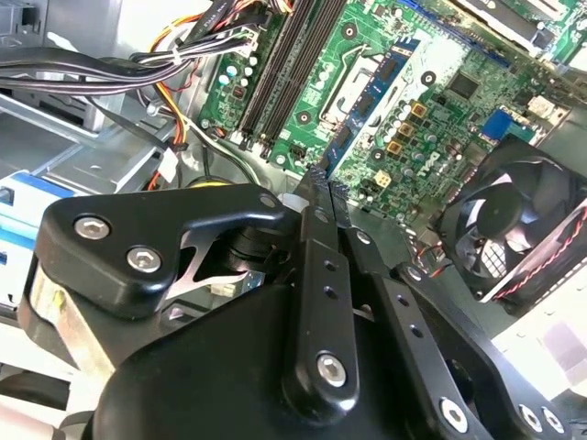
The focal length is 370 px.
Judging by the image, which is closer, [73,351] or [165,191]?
[73,351]

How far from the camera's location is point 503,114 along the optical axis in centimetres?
30.0

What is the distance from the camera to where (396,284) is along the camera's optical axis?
98 mm

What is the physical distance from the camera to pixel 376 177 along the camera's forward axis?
1.106 ft

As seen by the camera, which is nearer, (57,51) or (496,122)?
(57,51)

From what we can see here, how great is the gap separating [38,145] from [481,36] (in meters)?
0.278

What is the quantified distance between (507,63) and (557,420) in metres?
0.287

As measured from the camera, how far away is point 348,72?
11.38 inches

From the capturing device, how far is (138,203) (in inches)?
3.45

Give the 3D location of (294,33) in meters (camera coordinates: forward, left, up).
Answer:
(0.273, -0.002, 0.140)

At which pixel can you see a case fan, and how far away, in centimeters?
(515,220), 23.0 centimeters

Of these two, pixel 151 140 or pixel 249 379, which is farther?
pixel 151 140

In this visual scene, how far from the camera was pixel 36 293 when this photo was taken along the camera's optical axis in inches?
3.11

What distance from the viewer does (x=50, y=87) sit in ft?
0.678

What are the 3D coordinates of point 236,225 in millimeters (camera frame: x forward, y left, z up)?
(103, 16, -2)

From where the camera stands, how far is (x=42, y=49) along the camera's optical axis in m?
0.189

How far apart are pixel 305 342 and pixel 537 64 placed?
0.796 ft

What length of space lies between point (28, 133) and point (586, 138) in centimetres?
35.0
